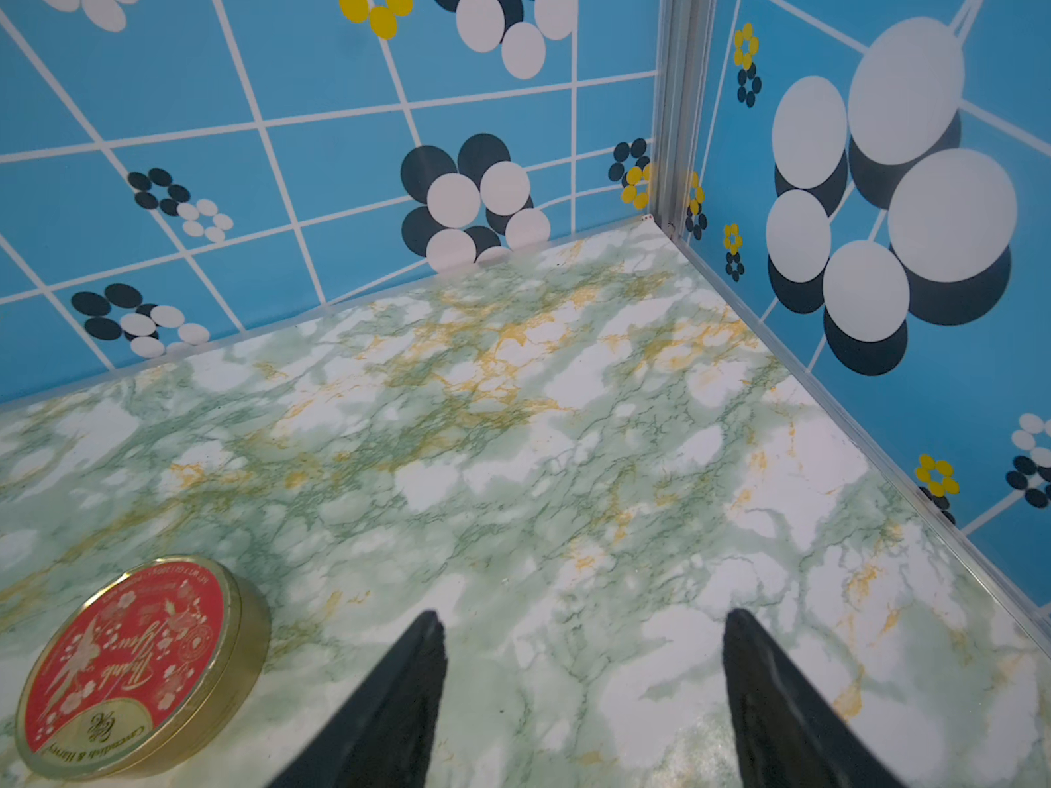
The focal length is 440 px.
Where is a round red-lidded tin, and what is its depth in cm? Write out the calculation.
Pixel: (139, 668)
Endpoints: (75, 611), (207, 743)
Span in pixels = sqrt((207 - 75)^2 + (743 - 611)^2) = 187 px
Real span ≈ 10.3 cm
Depth = focal length * real span / span in pixels = 440 * 10.3 / 187 = 24.2 cm
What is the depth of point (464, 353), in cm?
41.2
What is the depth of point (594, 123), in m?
0.47
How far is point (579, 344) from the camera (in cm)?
41.4
